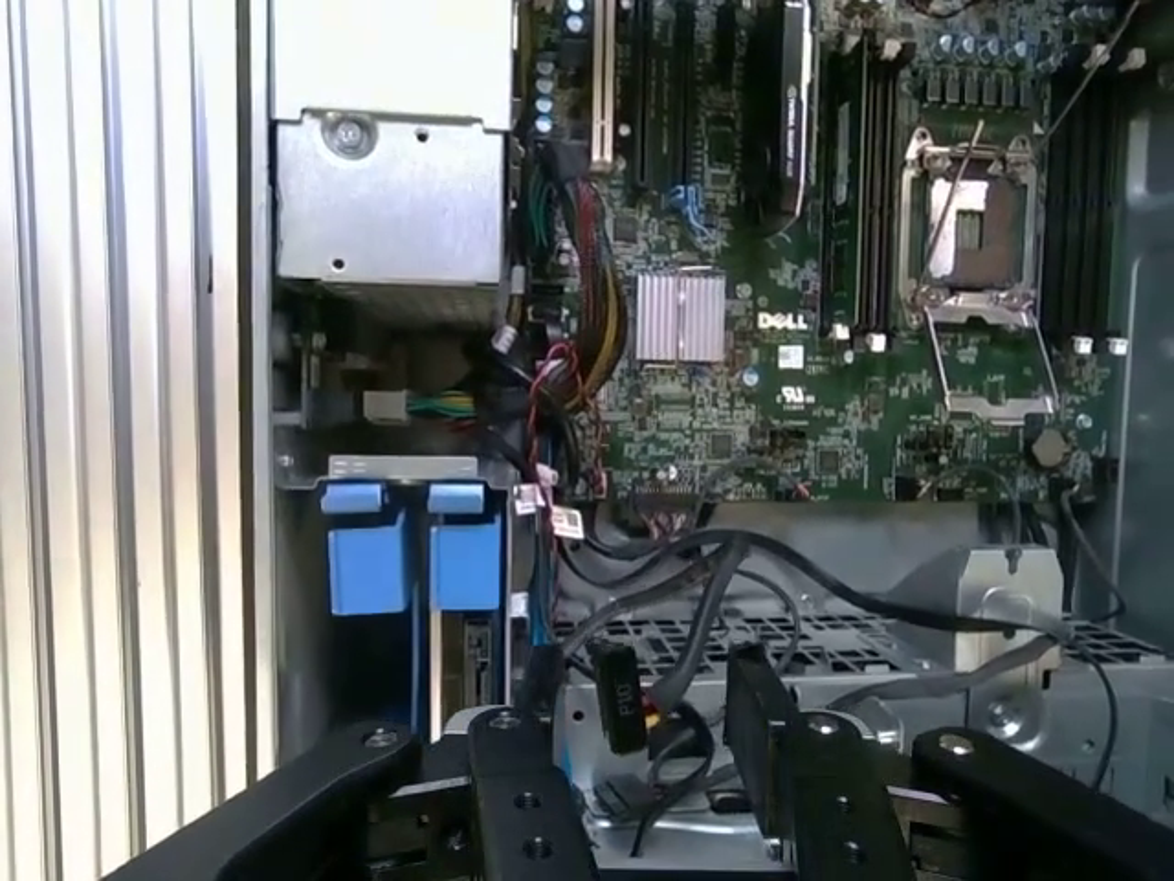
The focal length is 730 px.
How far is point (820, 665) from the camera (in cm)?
31.1
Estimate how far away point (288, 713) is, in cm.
22.9
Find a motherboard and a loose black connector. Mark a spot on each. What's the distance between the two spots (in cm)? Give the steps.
Motherboard: at (789, 331), depth ~ 37.0 cm
Loose black connector: at (620, 705), depth ~ 16.6 cm
Offset in the image plane ~ 15.3 cm
Depth offset = 37.0 - 16.6 = 20.4 cm
Straight-line distance = sqrt(offset in the image plane**2 + depth offset**2) = sqrt(15.3**2 + 20.4**2) = 25.5 cm
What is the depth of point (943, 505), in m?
0.399
